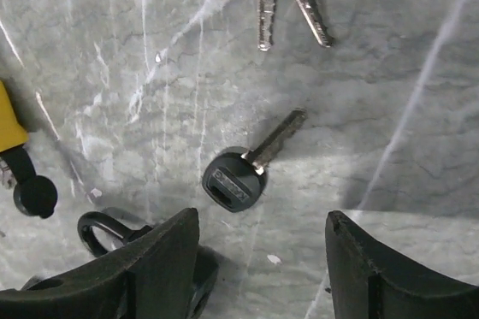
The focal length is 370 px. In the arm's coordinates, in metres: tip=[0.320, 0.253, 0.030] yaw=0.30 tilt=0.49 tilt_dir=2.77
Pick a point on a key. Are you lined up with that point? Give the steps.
Key: pixel (236, 174)
Where the gripper would land: (281, 189)
Error right in the picture ≈ -0.020 m
Error up in the picture ≈ 0.007 m
Picture right, in the arm's axes = (cos(yaw), sin(yaw)) = (cos(0.30), sin(0.30)) = (0.955, 0.296)
Picture up, in the arm's axes = (-sin(yaw), cos(yaw)) = (-0.296, 0.955)
Move = error right · picture right + error up · picture up = -0.020 · (0.955, 0.296) + 0.007 · (-0.296, 0.955) = (-0.021, 0.001) m
Goal = tip + move = (0.320, 0.253) + (-0.021, 0.001) = (0.299, 0.254) m
Distance to move = √((-0.021)² + 0.001²) = 0.021 m
Lined up (within 0.02 m)? 0.021 ≥ 0.02, so no
